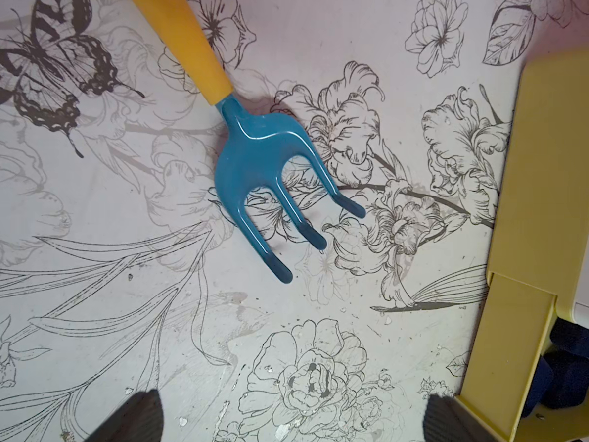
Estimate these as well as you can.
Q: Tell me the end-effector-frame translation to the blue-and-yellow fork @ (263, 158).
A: Left 2.1 cm, up 2.7 cm, forward 14.7 cm.
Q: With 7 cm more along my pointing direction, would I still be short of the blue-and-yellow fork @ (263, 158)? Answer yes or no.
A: Yes.
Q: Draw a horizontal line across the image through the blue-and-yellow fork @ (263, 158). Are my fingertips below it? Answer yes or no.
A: Yes.
